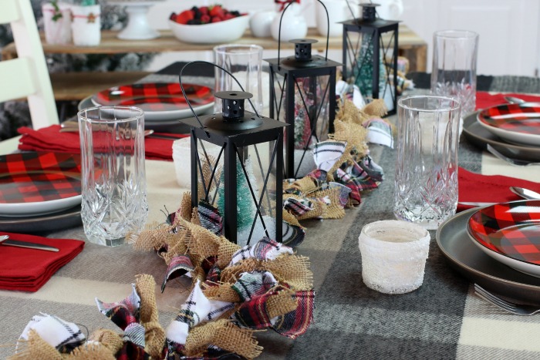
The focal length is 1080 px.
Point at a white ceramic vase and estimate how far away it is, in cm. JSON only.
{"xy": [86, 25], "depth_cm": 306.2}
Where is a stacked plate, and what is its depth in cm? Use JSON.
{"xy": [157, 101], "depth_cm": 199.8}
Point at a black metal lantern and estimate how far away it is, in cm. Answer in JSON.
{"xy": [240, 167], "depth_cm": 137.0}
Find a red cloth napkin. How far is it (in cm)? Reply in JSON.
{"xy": [74, 142], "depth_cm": 180.4}
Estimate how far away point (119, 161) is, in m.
1.442
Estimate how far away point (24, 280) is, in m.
1.361
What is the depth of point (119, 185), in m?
1.447
